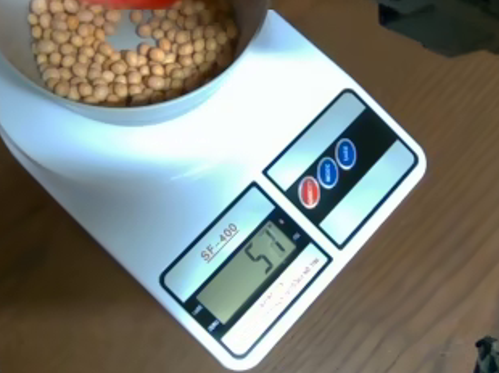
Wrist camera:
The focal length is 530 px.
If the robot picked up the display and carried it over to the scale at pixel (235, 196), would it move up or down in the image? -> up
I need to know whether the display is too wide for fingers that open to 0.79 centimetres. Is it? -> yep
